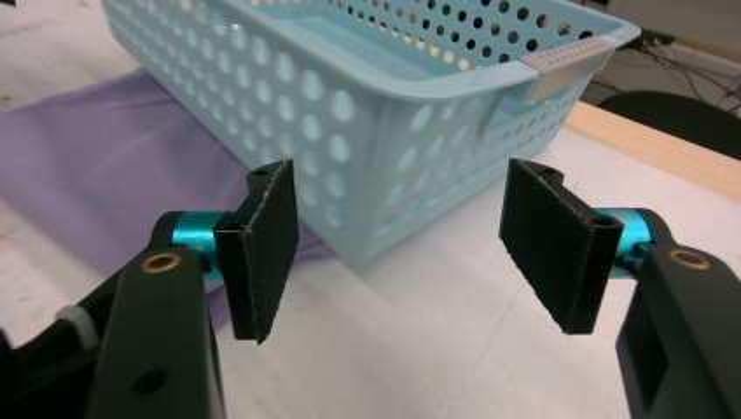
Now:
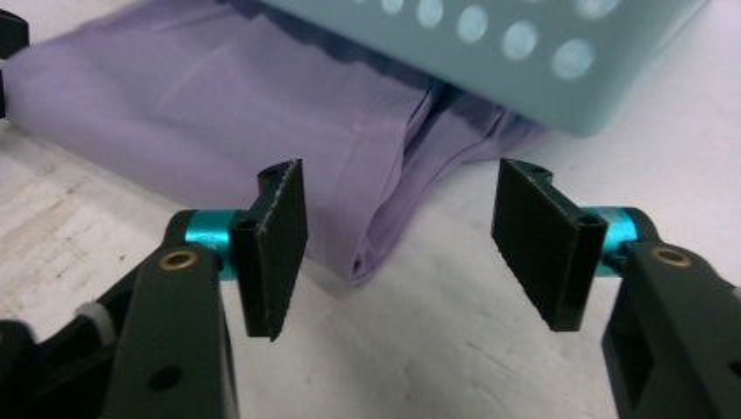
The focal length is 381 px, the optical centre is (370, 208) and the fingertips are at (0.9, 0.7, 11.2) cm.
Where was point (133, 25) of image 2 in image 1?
[90, 102]
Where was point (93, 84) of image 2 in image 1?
[41, 152]
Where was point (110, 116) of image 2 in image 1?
[46, 182]
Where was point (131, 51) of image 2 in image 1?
[82, 126]
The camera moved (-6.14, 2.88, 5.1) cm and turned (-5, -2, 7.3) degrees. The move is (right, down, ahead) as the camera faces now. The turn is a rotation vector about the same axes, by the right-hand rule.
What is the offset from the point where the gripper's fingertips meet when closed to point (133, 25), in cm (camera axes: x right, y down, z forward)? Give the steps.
In image 1: (90, 102)
Lens distortion: small
Without the rotation = (90, 102) rotated by (5, 2, -7.3) degrees = (90, 105)
Shift in y = 105 - 25 = 80 px
Pixels from centre = 105 - 208 = -103 px
Depth = (focal length · move down - pixels from centre · move ahead) / shift = (381 · 2.88 - (-103) · 5.1) / 80 = (1097.28 - (-525.3)) / 80 = 1622.58 / 80 = 20.3 cm
Right of the camera ≈ -12.8 cm
Down from the camera ≈ -9.9 cm
Offset = (right, down, depth) - fingertips = (-12.8, -9.9, 20.3) - (0.9, 0.7, 11.2) = (-13.7, -10.6, 9.1) cm
Would the fingertips close on that exact spot? no
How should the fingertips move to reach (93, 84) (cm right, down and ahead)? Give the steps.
In image 1: (41, 152)
Lens distortion: small
Without the rotation = (41, 152) rotated by (5, 2, -7.3) degrees = (53, 161)
Shift in y = 161 - 84 = 77 px
Pixels from centre = 161 - 208 = -47 px
Depth = (focal length · move down - pixels from centre · move ahead) / shift = (381 · 2.88 - (-47) · 5.1) / 77 = (1097.28 - (-239.7)) / 77 = 1336.98 / 77 = 17.4 cm
Right of the camera ≈ -12.8 cm
Down from the camera ≈ -5.7 cm
Offset = (right, down, depth) - fingertips = (-12.8, -5.7, 17.4) - (0.9, 0.7, 11.2) = (-13.7, -6.4, 6.2) cm
Would the fingertips close on that exact spot? no
